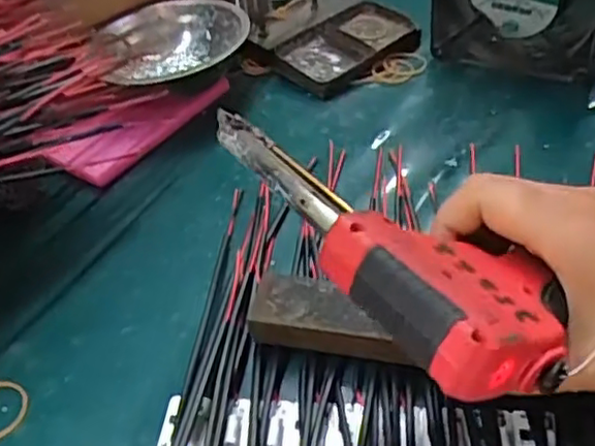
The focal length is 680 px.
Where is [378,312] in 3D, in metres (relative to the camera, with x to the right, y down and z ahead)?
(0.030, 0.033, 0.253)

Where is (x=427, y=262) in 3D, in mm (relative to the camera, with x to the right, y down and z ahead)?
(49, 15, 258)

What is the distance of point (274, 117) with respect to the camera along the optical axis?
0.510 m

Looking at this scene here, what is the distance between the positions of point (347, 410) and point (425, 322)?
98 mm

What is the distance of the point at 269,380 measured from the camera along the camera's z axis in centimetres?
33.5

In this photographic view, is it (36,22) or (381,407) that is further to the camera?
(36,22)

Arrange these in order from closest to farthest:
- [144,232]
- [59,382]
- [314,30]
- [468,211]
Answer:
[468,211] < [59,382] < [144,232] < [314,30]

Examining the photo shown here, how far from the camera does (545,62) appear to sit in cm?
49.3

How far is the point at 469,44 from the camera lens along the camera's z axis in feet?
1.713

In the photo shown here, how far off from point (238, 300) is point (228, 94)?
0.762 feet

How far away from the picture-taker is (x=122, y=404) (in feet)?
1.093

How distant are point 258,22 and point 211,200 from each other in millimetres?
197

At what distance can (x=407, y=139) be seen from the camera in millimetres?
470

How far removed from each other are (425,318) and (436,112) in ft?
0.897

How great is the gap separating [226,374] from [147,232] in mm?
131

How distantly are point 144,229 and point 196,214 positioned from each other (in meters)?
0.034

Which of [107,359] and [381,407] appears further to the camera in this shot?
[107,359]

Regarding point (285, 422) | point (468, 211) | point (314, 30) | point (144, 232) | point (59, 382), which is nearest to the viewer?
point (468, 211)

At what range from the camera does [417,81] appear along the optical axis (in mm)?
516

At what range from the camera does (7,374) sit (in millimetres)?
351

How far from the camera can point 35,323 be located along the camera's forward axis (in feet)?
1.236

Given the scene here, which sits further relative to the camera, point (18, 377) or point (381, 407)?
point (18, 377)

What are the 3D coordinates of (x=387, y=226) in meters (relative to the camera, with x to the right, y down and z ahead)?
(0.035, 0.001, 0.267)
